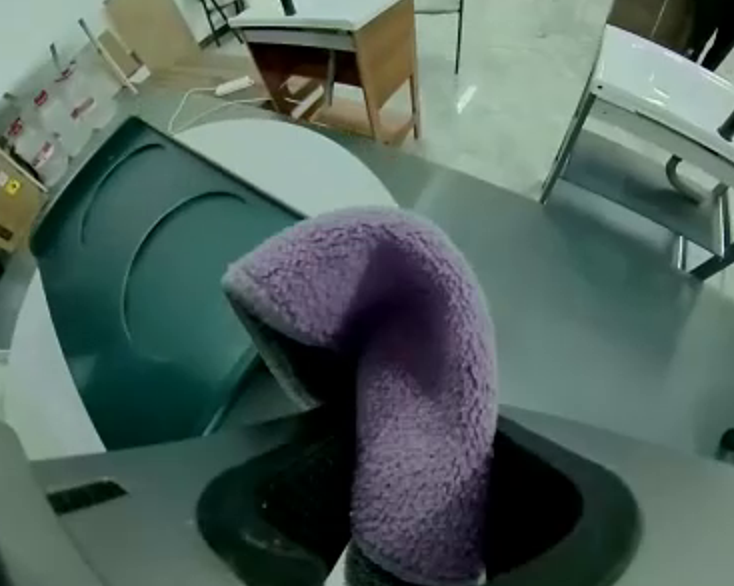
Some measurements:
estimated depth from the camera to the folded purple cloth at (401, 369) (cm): 8.1
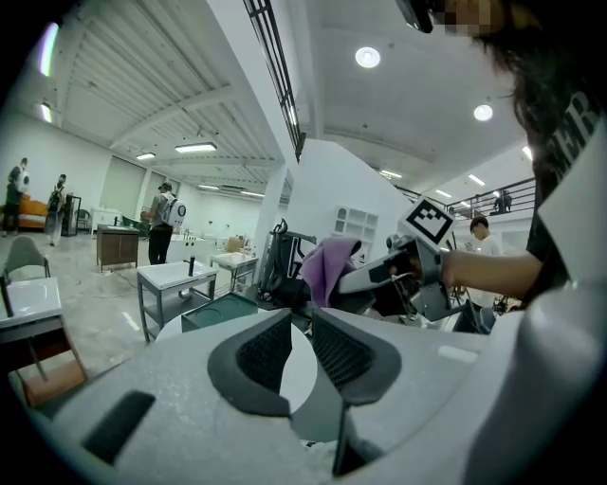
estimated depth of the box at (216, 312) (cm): 40.2
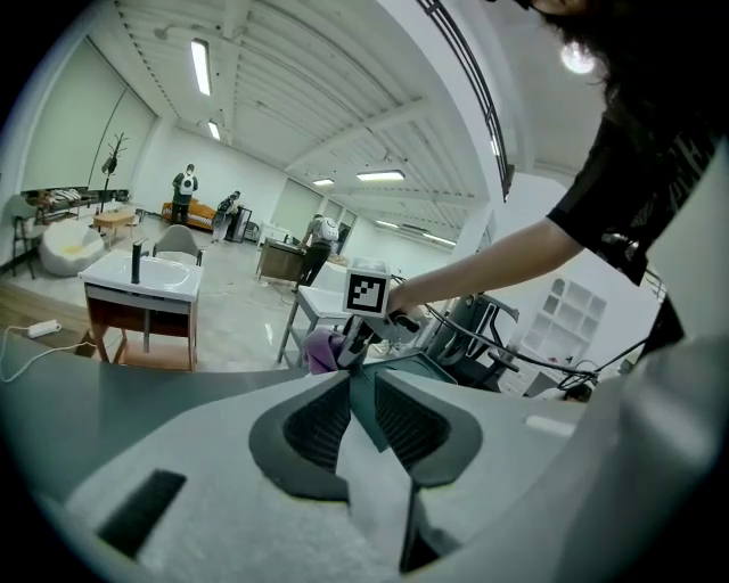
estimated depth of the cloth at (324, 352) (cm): 28.5
